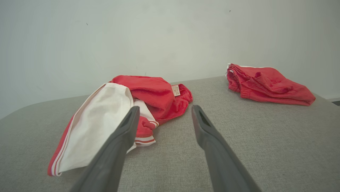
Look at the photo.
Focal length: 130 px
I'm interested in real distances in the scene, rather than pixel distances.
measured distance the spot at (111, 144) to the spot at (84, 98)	18.4 inches.
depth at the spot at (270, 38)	20.9 inches.
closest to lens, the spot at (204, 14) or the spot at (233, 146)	The spot at (233, 146).
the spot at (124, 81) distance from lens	10.1 inches.
